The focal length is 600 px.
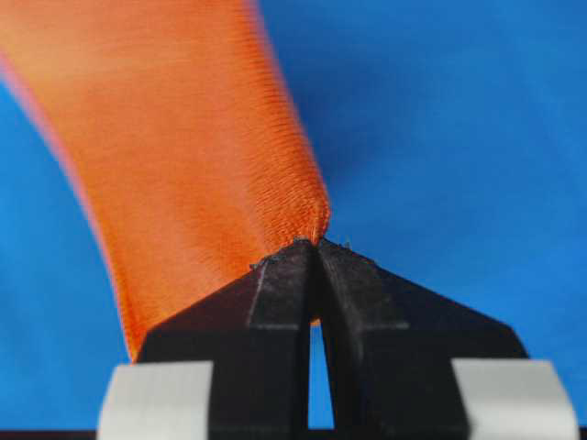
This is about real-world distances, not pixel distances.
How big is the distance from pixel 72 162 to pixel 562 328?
0.804ft

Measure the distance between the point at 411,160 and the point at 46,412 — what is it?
21.0 centimetres

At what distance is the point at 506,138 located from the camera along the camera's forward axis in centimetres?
29.7

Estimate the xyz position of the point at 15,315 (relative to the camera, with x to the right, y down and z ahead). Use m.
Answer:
(-0.128, 0.041, 0.279)

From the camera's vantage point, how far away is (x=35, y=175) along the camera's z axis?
0.28m

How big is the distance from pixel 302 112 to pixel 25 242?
0.482ft

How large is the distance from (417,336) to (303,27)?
0.802 ft

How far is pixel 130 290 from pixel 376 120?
14.3 cm

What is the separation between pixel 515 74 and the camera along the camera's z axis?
30.0 cm

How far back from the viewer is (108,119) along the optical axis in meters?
0.26

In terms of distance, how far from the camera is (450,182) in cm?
29.4

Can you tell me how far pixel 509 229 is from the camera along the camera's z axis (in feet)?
0.96

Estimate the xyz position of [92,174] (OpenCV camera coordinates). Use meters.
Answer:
(-0.089, -0.024, 0.269)

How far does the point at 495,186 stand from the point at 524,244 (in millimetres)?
32

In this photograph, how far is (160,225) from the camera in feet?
0.86

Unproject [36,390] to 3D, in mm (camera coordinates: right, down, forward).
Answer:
(-117, 75, 276)

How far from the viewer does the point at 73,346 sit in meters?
0.28

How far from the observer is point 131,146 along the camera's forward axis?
0.858ft
